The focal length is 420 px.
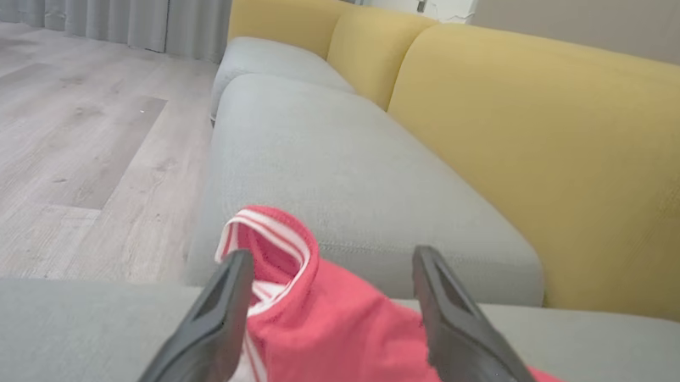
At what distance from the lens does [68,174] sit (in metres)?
1.226

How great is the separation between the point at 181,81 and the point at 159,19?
1035 millimetres

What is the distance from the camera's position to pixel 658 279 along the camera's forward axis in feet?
2.105

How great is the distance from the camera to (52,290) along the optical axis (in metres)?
0.319

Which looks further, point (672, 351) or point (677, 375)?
point (672, 351)

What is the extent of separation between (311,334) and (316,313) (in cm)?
2.0

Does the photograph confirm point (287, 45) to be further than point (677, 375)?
Yes

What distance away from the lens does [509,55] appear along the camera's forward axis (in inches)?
40.36

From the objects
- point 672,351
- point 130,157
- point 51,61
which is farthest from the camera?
point 51,61

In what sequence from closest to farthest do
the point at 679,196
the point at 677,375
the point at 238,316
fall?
1. the point at 238,316
2. the point at 677,375
3. the point at 679,196

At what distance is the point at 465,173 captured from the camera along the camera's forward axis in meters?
1.050

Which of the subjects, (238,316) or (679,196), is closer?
(238,316)

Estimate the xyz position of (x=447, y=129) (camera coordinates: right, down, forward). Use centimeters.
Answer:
(29.7, -17.0, 117.9)

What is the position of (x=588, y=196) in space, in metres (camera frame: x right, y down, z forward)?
(0.418, 0.010, 0.702)

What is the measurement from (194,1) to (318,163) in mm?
3150

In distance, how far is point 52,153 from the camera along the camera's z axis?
1.333 meters

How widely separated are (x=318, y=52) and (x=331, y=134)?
1968 millimetres

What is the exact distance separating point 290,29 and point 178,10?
48.07 inches

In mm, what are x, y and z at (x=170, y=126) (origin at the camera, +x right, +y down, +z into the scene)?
(-756, -285, 1847)

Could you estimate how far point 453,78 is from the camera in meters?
1.207

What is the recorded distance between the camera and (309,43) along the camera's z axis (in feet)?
8.949

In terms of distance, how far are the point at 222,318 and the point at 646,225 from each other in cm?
72.4

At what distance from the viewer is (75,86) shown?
6.628 ft
